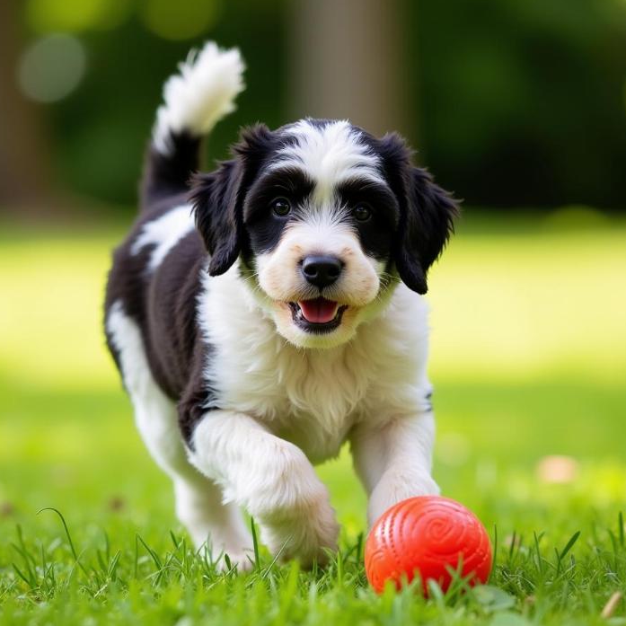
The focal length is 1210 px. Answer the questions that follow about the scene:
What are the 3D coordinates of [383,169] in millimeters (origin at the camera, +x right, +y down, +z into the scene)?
(228, -469, 3936)

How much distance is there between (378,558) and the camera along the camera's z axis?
3300mm

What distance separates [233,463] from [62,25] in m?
26.3

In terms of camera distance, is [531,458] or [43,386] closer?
[531,458]

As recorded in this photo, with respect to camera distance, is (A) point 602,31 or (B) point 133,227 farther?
(A) point 602,31

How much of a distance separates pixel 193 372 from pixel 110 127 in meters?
25.9

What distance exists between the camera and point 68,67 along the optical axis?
96.4ft

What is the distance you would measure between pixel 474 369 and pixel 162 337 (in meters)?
6.63

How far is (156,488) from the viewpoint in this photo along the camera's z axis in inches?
256

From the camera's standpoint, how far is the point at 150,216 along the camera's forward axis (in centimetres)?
511

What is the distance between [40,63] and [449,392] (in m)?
21.5

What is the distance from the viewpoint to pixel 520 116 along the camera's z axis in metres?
27.3

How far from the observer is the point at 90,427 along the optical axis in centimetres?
890

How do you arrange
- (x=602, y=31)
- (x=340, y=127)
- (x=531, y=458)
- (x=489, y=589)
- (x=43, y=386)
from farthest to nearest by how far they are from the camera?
(x=602, y=31) > (x=43, y=386) > (x=531, y=458) > (x=340, y=127) > (x=489, y=589)

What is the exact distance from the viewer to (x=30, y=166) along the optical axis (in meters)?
19.6

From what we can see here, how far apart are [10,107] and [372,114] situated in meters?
6.25

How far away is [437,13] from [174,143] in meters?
22.7

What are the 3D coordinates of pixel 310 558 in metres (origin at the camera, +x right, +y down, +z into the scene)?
(-0.01, 0.75, 3.66)

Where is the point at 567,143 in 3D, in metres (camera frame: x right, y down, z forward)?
(5.83, -3.89, 27.69)

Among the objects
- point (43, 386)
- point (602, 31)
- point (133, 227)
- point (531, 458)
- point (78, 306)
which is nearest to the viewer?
point (133, 227)

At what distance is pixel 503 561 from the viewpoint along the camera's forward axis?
3697 mm

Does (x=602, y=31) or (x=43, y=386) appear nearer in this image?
(x=43, y=386)

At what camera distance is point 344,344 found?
4.00 m
